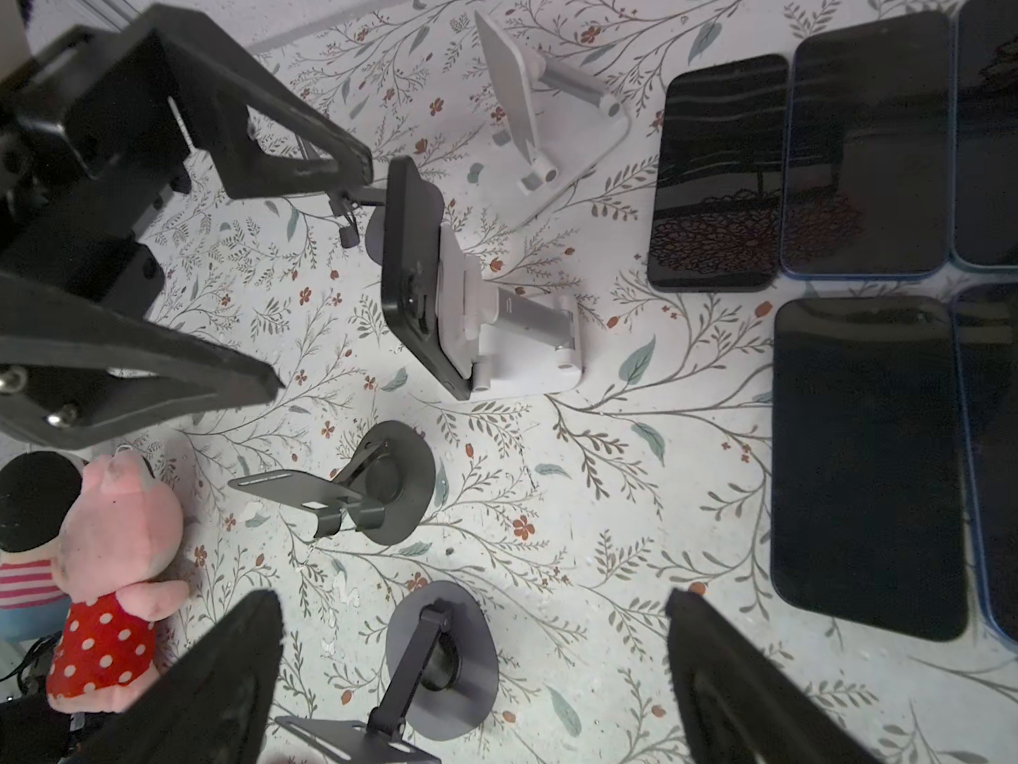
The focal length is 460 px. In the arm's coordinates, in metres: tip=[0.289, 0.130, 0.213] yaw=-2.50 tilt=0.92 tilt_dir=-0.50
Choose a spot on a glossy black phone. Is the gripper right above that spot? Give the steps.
Glossy black phone: pixel (866, 422)
Going straight down, the gripper lands at: (641, 559)
Error right in the image: about 0.115 m
Error up in the image: about 0.060 m
Image right, in the arm's axes = (cos(yaw), sin(yaw)) = (cos(-2.50), sin(-2.50)) = (-0.801, -0.598)
Image up, in the arm's axes = (-sin(yaw), cos(yaw)) = (0.598, -0.801)
Move = error right * image right + error up * image up = 0.115 * (-0.801, -0.598) + 0.060 * (0.598, -0.801) = (-0.056, -0.117) m
Target = tip + move = (0.289, 0.130) + (-0.056, -0.117) = (0.233, 0.013) m
Distance to move = sqrt((-0.056)^2 + (-0.117)^2) = 0.130 m
Lined up (within 0.02 m)? 0.130 >= 0.02, so no
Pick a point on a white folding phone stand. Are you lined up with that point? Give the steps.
White folding phone stand: pixel (555, 141)
Going straight down, the gripper lands at: (641, 559)
Error right in the image: about -0.028 m
Error up in the image: about 0.279 m
Image right, in the arm's axes = (cos(yaw), sin(yaw)) = (cos(-2.50), sin(-2.50)) = (-0.801, -0.598)
Image up, in the arm's axes = (-sin(yaw), cos(yaw)) = (0.598, -0.801)
Move = error right * image right + error up * image up = -0.028 * (-0.801, -0.598) + 0.279 * (0.598, -0.801) = (0.189, -0.207) m
Target = tip + move = (0.289, 0.130) + (0.189, -0.207) = (0.478, -0.077) m
Distance to move = sqrt(0.189^2 + (-0.207)^2) = 0.280 m
Lined up (within 0.02 m)? 0.280 >= 0.02, so no
